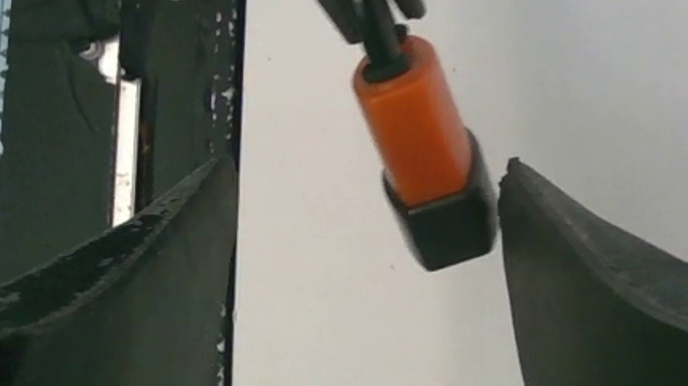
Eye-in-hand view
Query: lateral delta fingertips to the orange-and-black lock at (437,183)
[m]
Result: 0.014 m right
